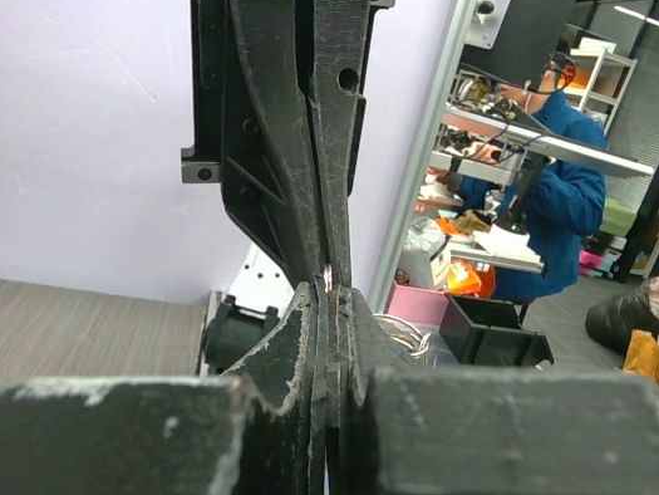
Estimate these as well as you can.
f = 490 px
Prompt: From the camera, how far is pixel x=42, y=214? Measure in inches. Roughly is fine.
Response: 30 in

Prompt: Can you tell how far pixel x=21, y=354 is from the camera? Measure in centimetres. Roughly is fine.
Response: 61 cm

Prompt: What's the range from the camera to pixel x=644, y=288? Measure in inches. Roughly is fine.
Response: 116 in

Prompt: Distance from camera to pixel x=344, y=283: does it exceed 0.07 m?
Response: Yep

